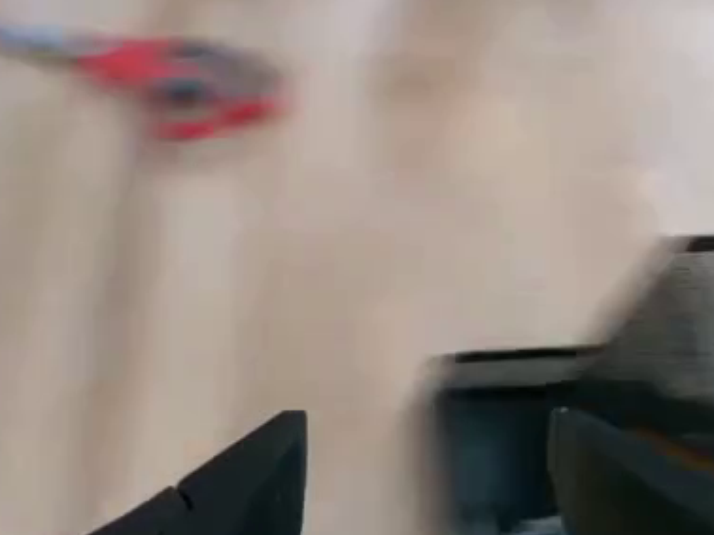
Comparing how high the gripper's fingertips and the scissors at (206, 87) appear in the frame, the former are lower.
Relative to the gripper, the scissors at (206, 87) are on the left.
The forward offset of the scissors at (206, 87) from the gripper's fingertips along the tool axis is 22.4 centimetres.
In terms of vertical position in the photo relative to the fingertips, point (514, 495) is further down.
